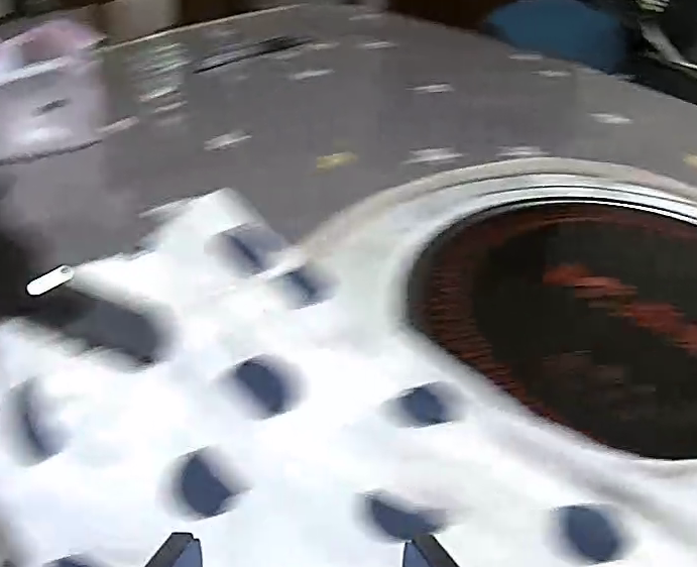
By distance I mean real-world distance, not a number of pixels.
measured distance the point at column 66, row 217 to the point at column 633, row 58 ... 151.2 cm
camera-to-point at column 351, row 453 distance ... 20.4 cm
far object the point at column 633, row 58 vs the point at column 66, row 217 ... the point at column 633, row 58
the point at column 164, row 312 vs the point at column 489, row 347 closest ... the point at column 164, row 312
distance camera to the point at column 92, row 512 ... 17.3 cm
3D distance between the point at column 92, row 512 and the point at column 412, row 307 ... 18.0 cm
